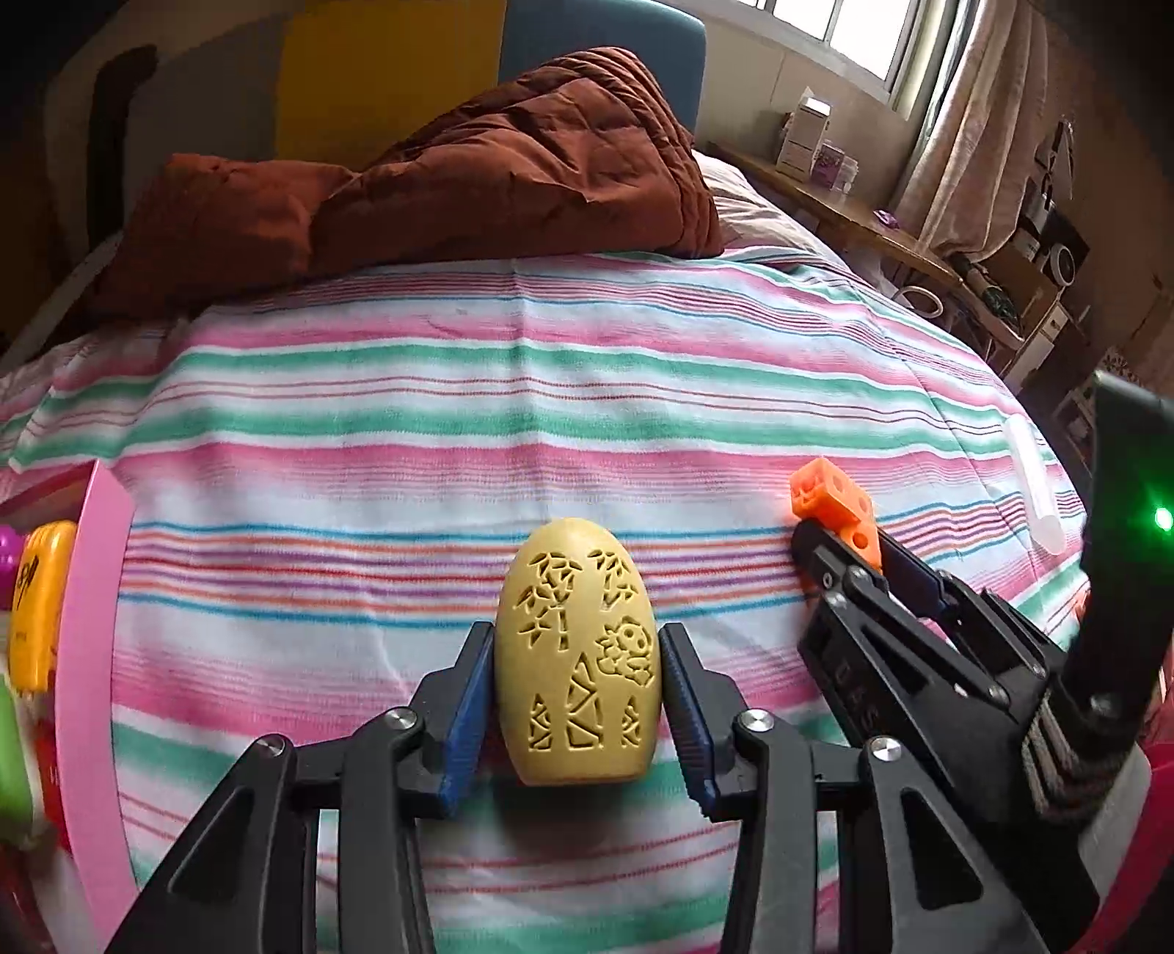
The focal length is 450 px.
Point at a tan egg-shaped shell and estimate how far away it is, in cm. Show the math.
Location: (577, 654)
Endpoints: (495, 655), (658, 645)
Size in the image = sqrt((658 - 495)^2 + (655 - 645)^2) = 163 px
Real size: about 3.9 cm
Distance = focal length * real size / size in the image = 450 * 3.9 / 163 = 10.8 cm
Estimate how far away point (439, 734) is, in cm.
7.1
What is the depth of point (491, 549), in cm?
14.6
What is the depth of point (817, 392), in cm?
23.8
